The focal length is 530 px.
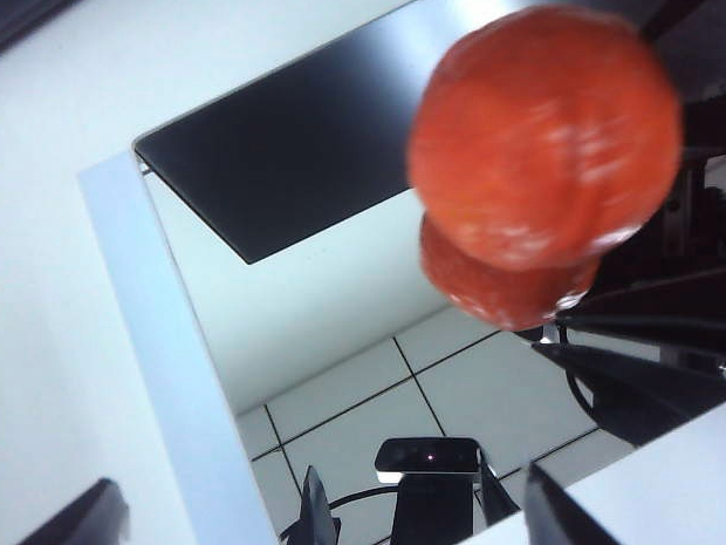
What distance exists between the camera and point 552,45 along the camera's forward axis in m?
0.13

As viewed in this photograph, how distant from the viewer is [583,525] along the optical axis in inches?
3.08

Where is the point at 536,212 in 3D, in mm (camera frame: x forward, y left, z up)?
(129, -42, 15)

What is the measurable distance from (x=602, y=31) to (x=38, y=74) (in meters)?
0.26

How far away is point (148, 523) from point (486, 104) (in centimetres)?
17.2

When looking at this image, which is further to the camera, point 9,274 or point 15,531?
point 9,274

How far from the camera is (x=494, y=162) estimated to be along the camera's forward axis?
0.423ft

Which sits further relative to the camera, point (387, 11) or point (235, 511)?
point (387, 11)

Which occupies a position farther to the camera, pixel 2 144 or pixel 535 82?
pixel 2 144

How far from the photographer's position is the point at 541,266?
142 mm

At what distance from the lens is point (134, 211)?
0.22 m

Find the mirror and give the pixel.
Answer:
[338, 346]

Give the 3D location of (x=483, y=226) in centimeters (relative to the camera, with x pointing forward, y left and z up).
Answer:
(13.6, -3.1, 1.2)

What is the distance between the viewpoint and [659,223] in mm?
196

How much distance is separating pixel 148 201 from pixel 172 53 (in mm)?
77

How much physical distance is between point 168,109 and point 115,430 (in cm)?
13.8

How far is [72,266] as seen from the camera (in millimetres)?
222

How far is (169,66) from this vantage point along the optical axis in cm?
25.0
